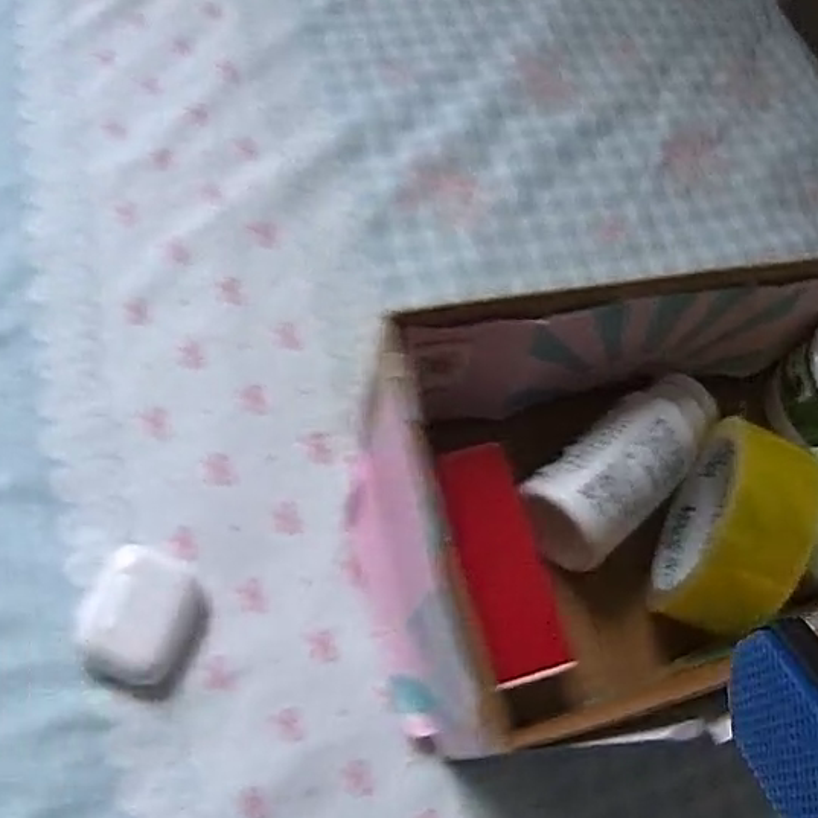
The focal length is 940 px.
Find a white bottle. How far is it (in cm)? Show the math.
Pixel: (631, 462)
Edge pixels: (587, 431), (657, 506)
Span in the image = sqrt((657 - 587)^2 + (506 - 431)^2) = 103 px
Physical span ≈ 4.7 cm
Depth = focal length * physical span / span in the image = 940 * 4.7 / 103 = 42.9 cm
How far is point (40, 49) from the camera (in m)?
0.543
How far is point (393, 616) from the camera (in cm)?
39.0
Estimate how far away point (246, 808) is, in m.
0.355
